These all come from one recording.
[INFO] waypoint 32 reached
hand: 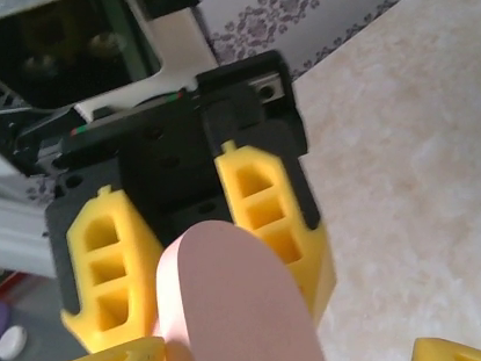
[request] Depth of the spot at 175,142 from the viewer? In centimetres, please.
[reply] about 16.8 centimetres
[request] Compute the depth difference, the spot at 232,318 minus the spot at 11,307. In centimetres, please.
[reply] about -72.0 centimetres
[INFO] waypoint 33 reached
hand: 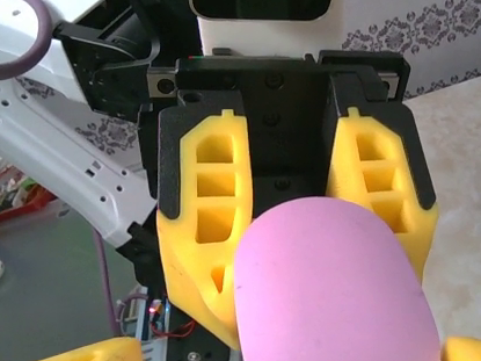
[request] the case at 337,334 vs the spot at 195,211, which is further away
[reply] the spot at 195,211
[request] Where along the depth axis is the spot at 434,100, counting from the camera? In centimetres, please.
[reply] about 66.6 centimetres
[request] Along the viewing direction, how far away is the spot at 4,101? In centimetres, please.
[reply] about 40.9 centimetres
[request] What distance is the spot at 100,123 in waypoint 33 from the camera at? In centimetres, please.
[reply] about 76.9 centimetres
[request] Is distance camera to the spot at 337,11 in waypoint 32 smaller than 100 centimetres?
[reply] yes
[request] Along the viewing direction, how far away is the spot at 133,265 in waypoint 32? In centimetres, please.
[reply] about 14.0 centimetres
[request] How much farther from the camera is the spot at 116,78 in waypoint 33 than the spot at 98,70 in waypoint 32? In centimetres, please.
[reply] 14.0 centimetres
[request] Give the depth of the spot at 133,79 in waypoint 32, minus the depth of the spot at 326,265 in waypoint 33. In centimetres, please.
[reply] 4.5 centimetres
